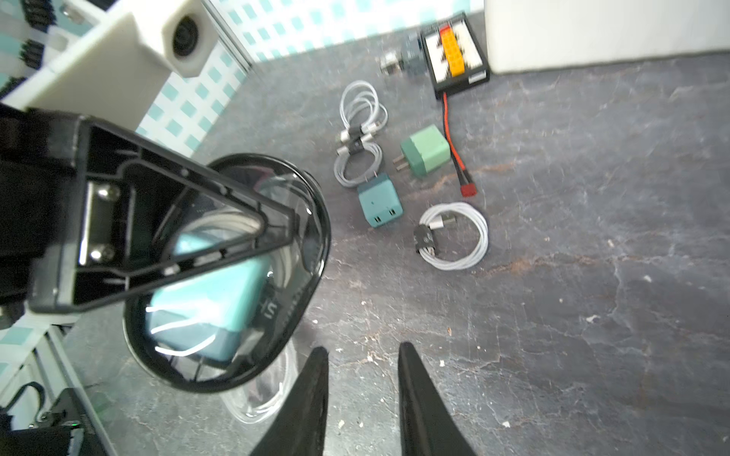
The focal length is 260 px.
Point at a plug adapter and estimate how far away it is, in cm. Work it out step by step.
Pixel: (427, 151)
Opposite edges: (396, 169), (444, 138)
Size in the image = √((444 - 396)² + (169 - 138)²) = 57 px
Physical size ≈ 6.6 cm
Depth = focal length · physical size / size in the image = 260 · 6.6 / 57 = 30.1 cm
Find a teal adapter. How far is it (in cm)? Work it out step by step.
Pixel: (378, 200)
Opposite edges: (371, 180), (387, 222)
Size in the image = √((387 - 371)² + (222 - 180)²) = 45 px
Physical size ≈ 4.9 cm
Depth = focal length · physical size / size in the image = 260 · 4.9 / 45 = 28.3 cm
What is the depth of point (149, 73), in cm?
12.3
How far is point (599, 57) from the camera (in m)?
0.264
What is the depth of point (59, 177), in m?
0.086
